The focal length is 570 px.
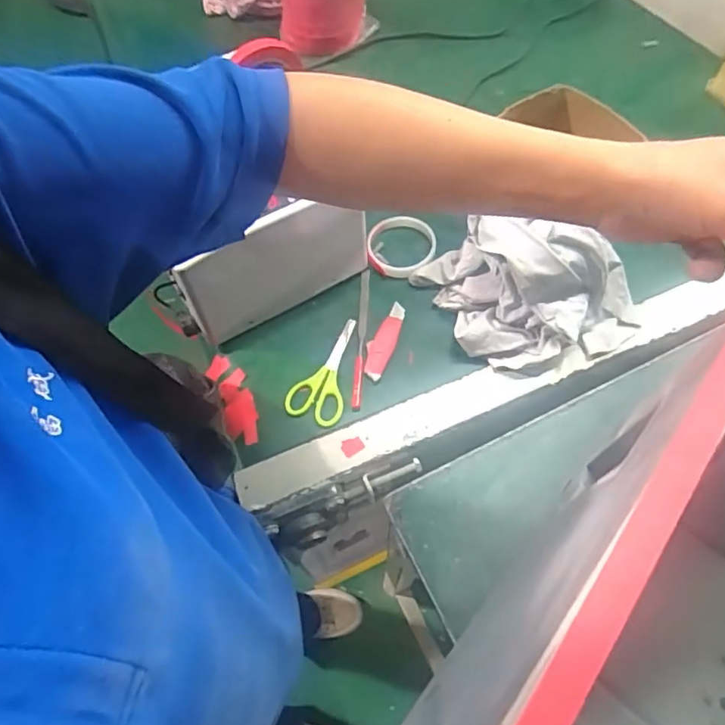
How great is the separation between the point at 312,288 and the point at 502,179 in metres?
0.41

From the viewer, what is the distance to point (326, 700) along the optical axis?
3.680 feet

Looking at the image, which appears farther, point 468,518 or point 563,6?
point 563,6

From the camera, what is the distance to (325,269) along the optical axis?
67.1 cm

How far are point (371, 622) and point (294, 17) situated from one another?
1.13 m

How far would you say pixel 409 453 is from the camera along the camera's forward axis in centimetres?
58.4

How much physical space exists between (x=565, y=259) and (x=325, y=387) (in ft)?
0.91

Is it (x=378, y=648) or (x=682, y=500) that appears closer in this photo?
(x=682, y=500)

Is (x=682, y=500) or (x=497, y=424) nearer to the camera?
(x=682, y=500)

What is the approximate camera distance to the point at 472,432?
591mm

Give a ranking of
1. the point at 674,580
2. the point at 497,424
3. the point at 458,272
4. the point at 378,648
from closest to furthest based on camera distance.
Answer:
the point at 674,580, the point at 497,424, the point at 458,272, the point at 378,648

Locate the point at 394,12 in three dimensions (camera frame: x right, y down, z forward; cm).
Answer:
(5.8, -63.3, 100.9)

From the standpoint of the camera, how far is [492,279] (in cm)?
62.8

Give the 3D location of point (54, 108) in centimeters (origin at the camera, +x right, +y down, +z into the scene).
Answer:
(-13.1, -10.8, 23.8)

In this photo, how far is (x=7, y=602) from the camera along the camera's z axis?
20.3cm

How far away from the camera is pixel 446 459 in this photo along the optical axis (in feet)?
1.93

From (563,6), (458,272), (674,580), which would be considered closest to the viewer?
(674,580)

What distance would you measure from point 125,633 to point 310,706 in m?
1.04

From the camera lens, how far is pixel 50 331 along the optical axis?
0.27m

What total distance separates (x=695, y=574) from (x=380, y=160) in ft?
1.52

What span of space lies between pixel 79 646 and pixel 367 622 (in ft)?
3.48

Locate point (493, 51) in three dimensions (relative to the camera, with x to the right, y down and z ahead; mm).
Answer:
(211, -503, 903)

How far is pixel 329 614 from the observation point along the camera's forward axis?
115.7 cm
